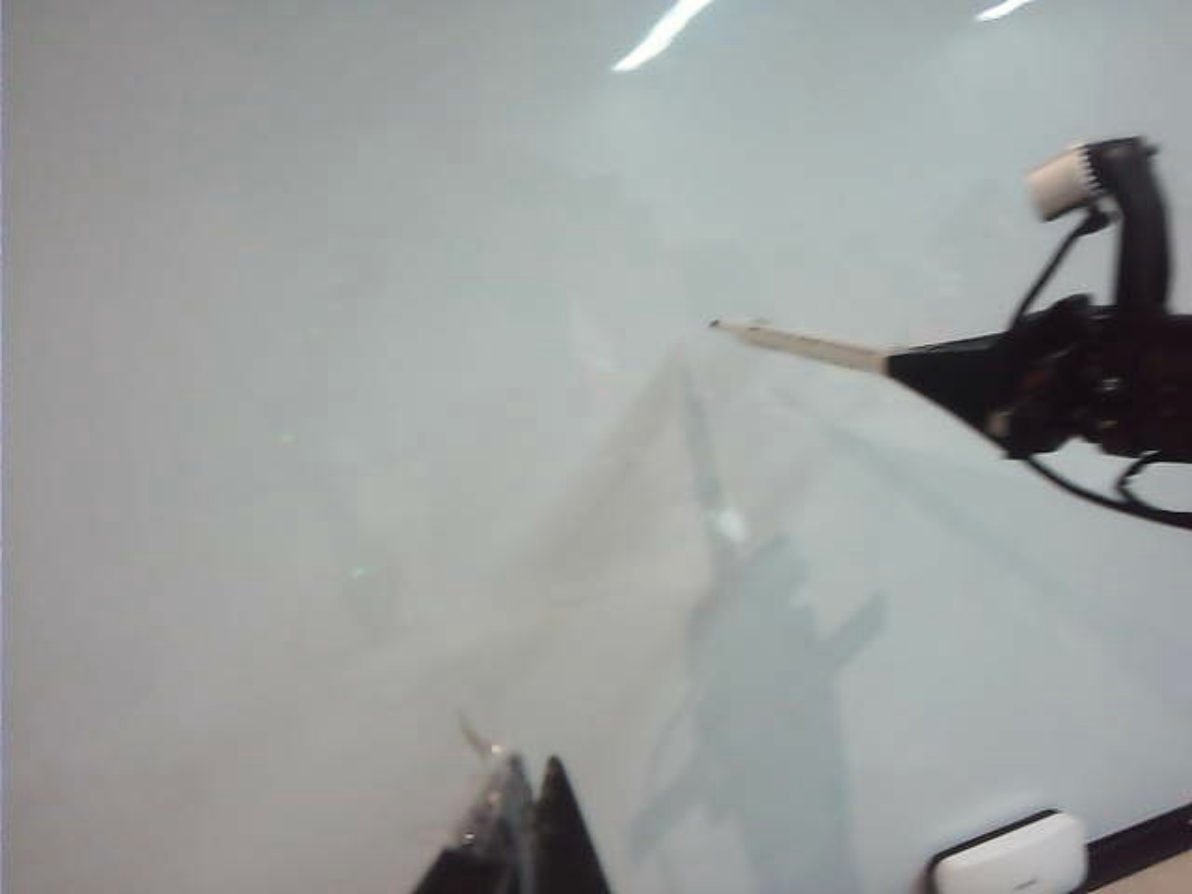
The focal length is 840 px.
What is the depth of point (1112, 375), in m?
0.339
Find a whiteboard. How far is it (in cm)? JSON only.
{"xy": [282, 373], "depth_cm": 48.1}
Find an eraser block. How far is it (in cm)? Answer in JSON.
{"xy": [1008, 853], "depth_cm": 65.3}
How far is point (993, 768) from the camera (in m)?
0.666
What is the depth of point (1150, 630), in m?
0.686
